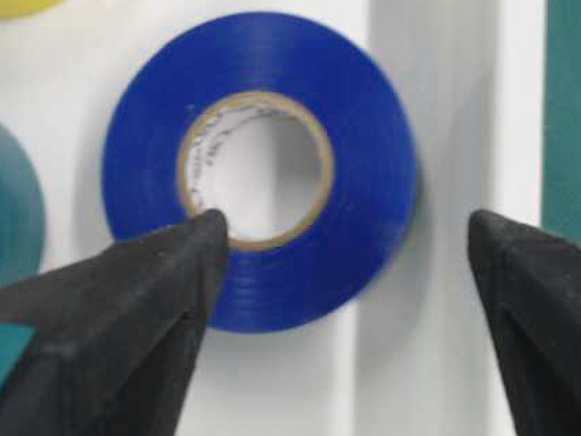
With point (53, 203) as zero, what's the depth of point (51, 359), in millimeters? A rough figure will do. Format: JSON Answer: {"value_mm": -154}
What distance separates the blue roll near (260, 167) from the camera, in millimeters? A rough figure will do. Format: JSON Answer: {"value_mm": 225}
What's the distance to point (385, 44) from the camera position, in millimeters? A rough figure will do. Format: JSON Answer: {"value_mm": 222}
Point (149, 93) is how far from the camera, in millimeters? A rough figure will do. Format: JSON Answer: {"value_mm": 212}
